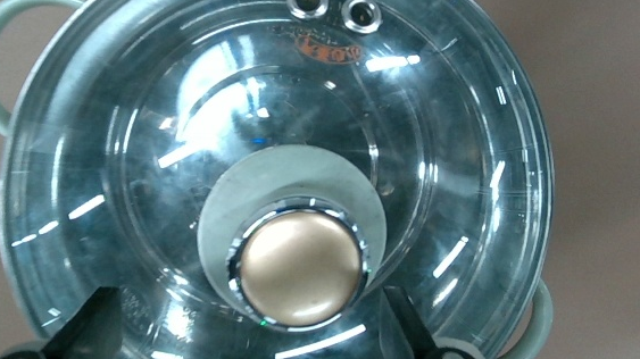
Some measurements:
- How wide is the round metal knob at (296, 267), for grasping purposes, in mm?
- 38 mm.
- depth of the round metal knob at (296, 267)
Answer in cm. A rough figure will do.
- 14 cm.
